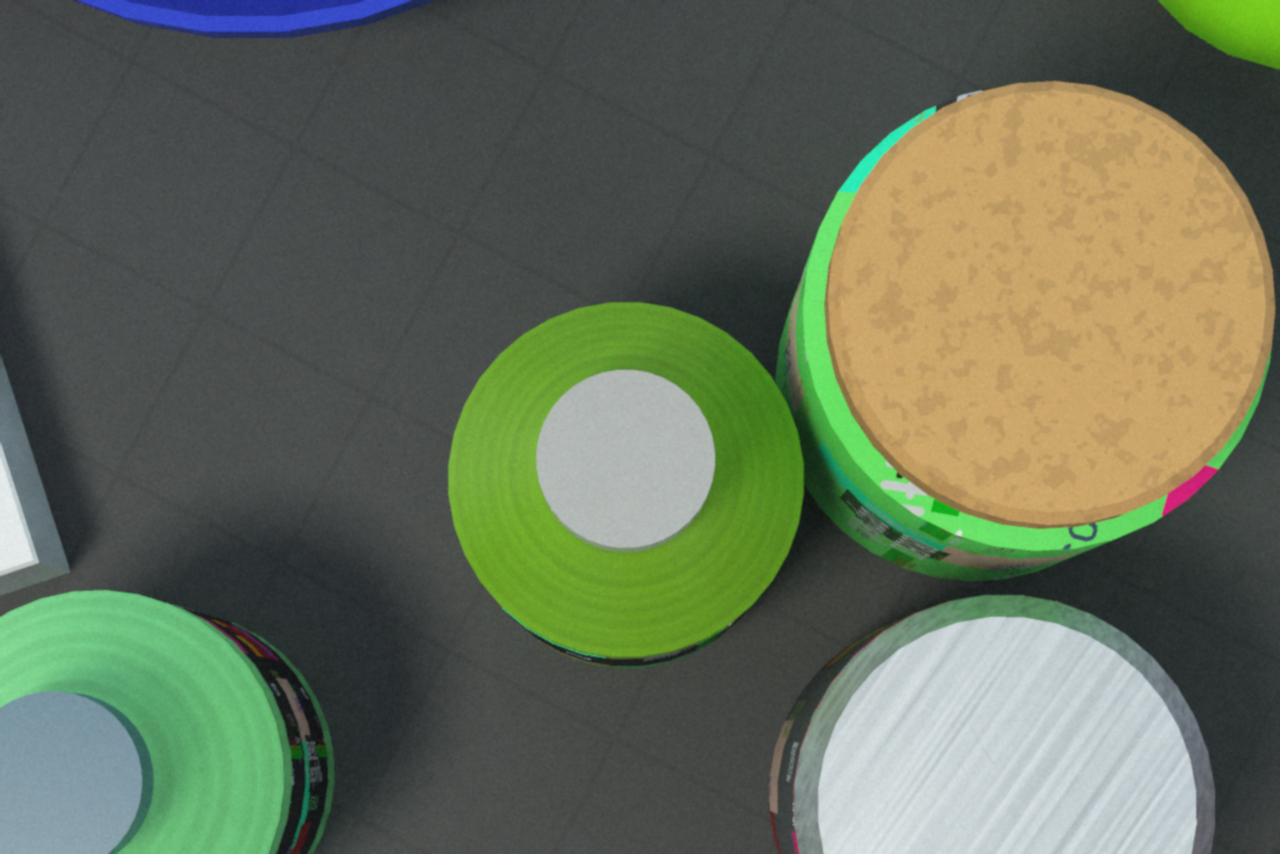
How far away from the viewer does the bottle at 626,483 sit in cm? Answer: Depth: 54.2 centimetres.
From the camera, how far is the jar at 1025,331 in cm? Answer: Depth: 54.6 centimetres.
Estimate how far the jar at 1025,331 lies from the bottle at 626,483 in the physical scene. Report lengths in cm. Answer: Roughly 7.2 centimetres.
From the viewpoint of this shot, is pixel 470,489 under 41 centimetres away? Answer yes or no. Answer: no
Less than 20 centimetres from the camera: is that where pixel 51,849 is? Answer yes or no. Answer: no
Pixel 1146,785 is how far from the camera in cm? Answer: Close to 56.3 centimetres.
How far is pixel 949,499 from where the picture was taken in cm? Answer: It's about 54.7 centimetres away.
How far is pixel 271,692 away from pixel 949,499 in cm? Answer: I get 13.2 centimetres.
